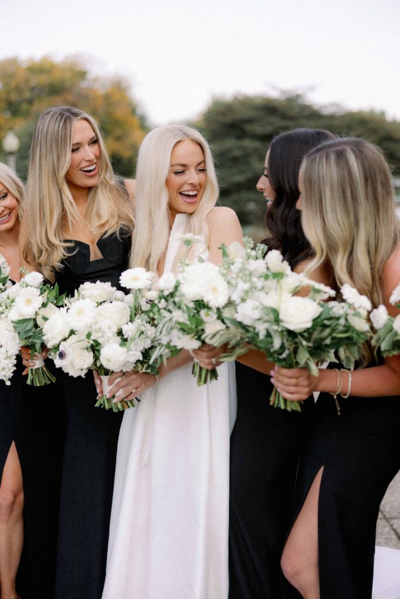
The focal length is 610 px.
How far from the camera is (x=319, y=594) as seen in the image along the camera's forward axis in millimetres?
2629

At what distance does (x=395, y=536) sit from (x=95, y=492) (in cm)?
231

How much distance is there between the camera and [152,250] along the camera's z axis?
3273 millimetres

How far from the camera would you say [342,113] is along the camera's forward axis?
22141 millimetres

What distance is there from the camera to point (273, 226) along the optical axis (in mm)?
3215

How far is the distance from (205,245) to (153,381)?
0.76 meters

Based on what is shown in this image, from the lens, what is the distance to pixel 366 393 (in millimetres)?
2477

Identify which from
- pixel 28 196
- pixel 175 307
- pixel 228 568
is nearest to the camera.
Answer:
pixel 175 307

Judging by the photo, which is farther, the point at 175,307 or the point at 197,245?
the point at 197,245

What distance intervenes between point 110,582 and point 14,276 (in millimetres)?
1858

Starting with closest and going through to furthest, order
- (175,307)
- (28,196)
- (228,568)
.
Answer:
(175,307)
(228,568)
(28,196)

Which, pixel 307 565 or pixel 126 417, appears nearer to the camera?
pixel 307 565

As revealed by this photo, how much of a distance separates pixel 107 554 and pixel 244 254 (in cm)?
189

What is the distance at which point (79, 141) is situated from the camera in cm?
358

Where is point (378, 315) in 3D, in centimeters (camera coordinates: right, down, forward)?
(67, 6, 228)

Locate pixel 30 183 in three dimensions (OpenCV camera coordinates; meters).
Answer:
(-1.02, -0.70, 3.65)

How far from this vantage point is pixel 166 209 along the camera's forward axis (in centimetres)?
329

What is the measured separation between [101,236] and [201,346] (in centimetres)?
129

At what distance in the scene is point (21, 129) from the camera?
26.2m

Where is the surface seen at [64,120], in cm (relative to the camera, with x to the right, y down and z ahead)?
(-79, -104, 353)

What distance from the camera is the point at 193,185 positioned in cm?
327

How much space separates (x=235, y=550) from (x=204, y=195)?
6.08 ft

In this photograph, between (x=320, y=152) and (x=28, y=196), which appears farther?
(x=28, y=196)
